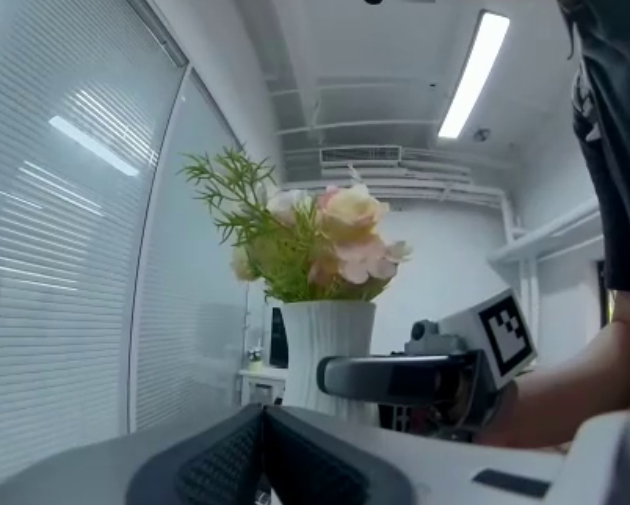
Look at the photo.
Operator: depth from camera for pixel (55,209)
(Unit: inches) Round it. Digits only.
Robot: 16
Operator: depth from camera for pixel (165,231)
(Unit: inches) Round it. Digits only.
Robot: 34
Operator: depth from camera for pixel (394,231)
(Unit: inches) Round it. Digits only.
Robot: 129
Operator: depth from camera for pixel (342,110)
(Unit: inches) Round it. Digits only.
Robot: 106
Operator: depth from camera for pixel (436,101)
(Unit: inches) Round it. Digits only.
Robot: 96
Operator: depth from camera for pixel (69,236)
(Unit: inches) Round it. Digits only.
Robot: 17
